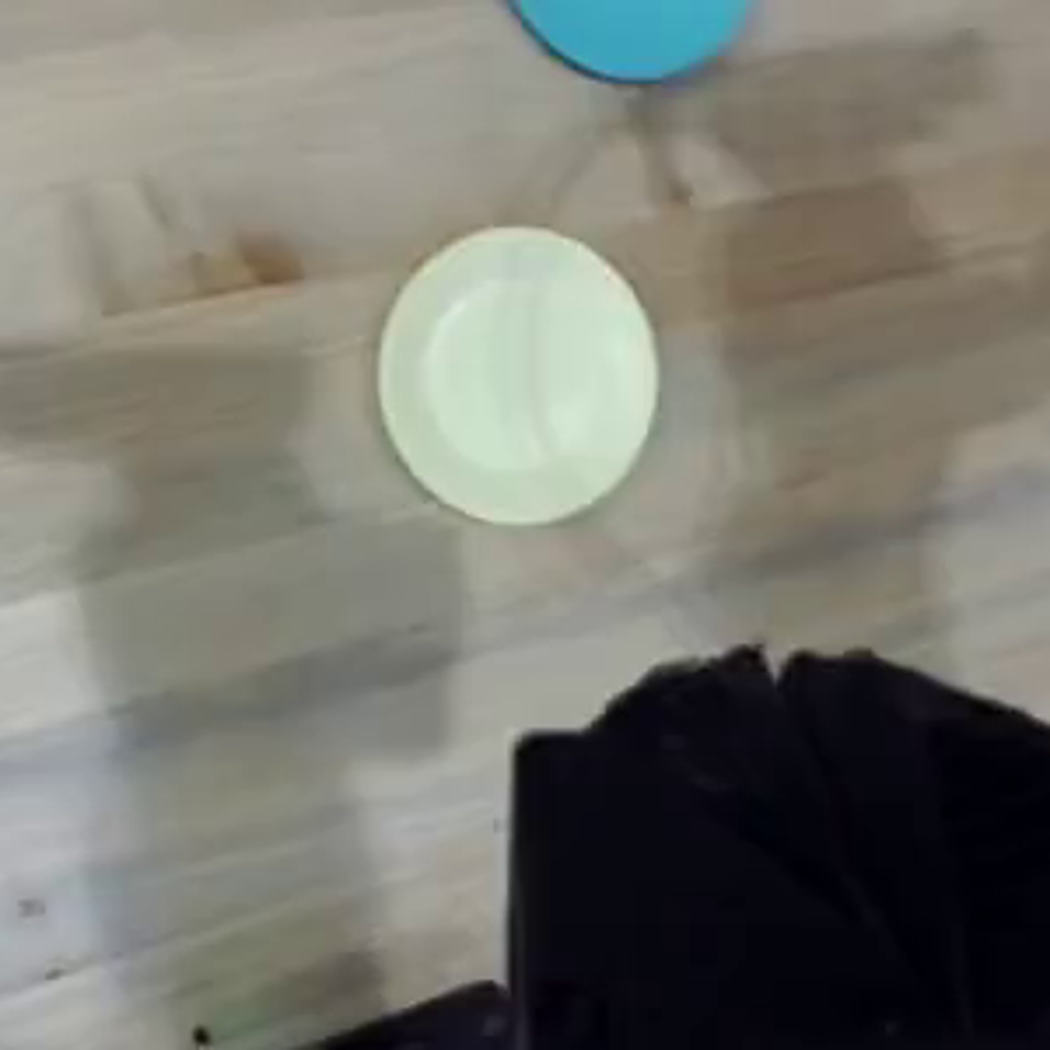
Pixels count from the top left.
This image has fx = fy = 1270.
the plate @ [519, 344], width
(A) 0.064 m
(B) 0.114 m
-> B
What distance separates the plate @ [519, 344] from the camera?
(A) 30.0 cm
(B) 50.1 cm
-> B
